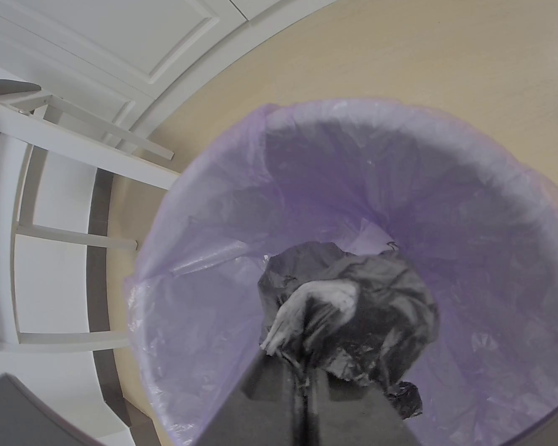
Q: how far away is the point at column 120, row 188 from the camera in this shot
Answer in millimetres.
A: 871 millimeters.
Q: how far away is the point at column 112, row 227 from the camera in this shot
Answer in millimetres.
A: 862 millimeters.
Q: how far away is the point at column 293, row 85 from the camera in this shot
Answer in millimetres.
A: 409 millimeters.
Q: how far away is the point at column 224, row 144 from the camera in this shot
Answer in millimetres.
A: 107 millimeters.
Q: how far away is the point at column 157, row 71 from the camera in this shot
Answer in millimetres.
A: 518 millimeters.
